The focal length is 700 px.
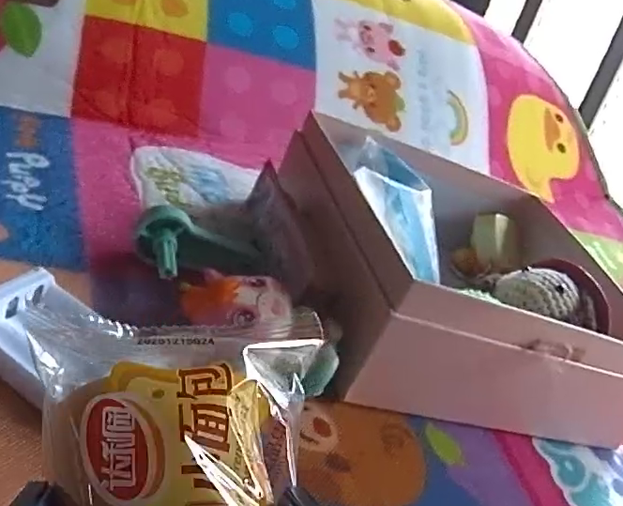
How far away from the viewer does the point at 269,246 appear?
359 millimetres

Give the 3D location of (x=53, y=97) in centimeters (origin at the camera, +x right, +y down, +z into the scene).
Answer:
(-17.6, -11.3, 46.3)

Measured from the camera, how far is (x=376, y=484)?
273mm

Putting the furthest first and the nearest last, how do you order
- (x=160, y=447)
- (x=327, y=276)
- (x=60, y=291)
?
(x=327, y=276) > (x=60, y=291) > (x=160, y=447)

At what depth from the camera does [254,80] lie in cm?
54.8

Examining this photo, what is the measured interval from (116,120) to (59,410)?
1.295 ft

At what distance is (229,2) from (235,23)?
2.1 centimetres

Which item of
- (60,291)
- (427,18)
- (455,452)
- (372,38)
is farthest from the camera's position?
(427,18)

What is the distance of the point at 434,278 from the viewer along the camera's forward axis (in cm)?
37.1

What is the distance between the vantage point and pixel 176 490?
11.1 centimetres

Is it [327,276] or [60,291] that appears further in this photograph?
[327,276]

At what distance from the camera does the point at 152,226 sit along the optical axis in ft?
1.083

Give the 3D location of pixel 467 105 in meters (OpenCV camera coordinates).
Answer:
(0.155, -0.144, 0.667)

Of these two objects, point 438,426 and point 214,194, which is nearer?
point 438,426

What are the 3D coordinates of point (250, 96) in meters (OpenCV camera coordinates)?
(-0.045, -0.123, 0.544)

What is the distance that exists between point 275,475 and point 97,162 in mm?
329

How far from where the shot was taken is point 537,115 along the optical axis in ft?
2.366

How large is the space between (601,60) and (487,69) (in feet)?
7.889

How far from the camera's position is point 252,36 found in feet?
1.830

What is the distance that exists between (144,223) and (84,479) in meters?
0.225

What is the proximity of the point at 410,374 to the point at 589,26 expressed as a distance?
301.9 centimetres

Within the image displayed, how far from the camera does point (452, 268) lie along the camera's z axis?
0.487 m
